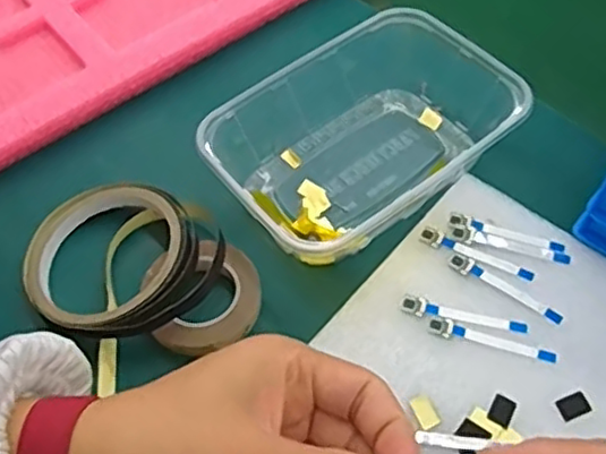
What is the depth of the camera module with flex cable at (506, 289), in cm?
36.5
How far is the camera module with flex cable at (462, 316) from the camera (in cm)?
35.7
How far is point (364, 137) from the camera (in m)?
0.386
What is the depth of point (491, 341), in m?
0.347
